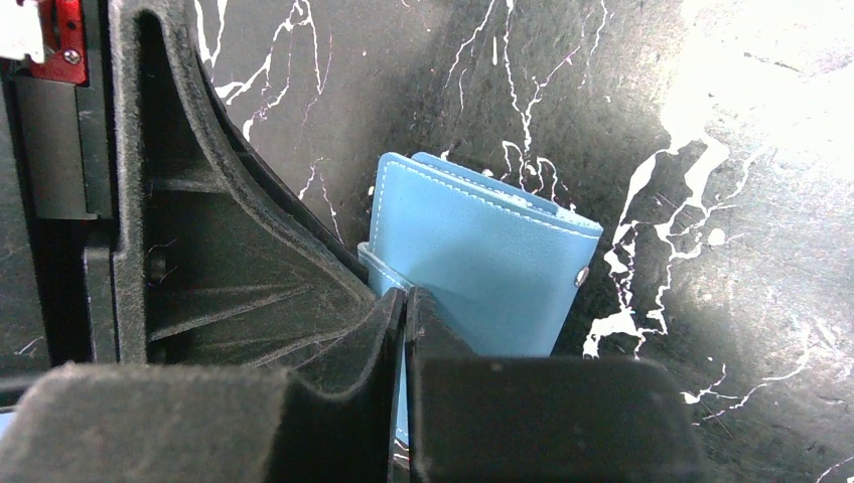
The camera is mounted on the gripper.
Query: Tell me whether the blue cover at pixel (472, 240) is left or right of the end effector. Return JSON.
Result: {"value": "right"}
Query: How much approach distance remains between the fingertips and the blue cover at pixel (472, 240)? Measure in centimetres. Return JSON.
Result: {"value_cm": 0.7}
